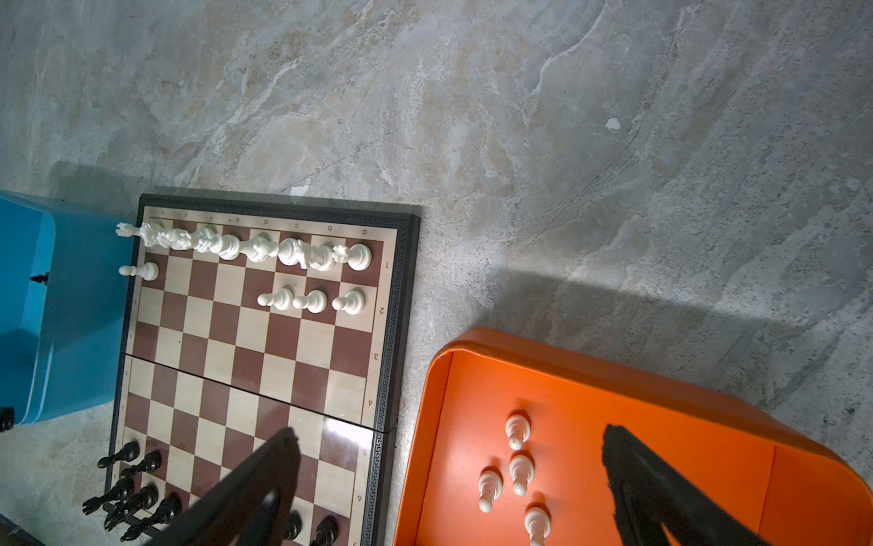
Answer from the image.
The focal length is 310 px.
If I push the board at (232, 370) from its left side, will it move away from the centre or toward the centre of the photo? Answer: toward the centre
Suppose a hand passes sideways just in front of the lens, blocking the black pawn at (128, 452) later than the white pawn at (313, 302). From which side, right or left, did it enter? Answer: right
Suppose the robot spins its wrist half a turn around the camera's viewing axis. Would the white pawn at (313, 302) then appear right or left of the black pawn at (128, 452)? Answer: left
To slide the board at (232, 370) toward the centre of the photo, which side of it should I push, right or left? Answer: left
